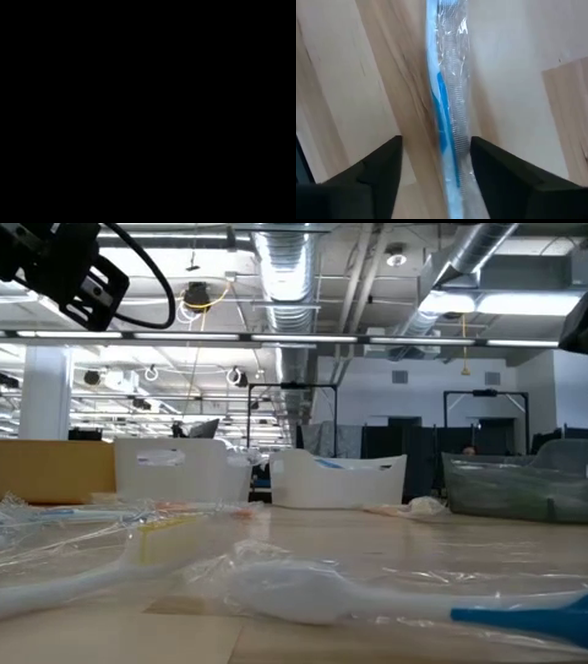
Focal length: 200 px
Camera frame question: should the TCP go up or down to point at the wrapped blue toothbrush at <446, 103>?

up

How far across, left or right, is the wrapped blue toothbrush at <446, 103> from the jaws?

right by 0.004 metres

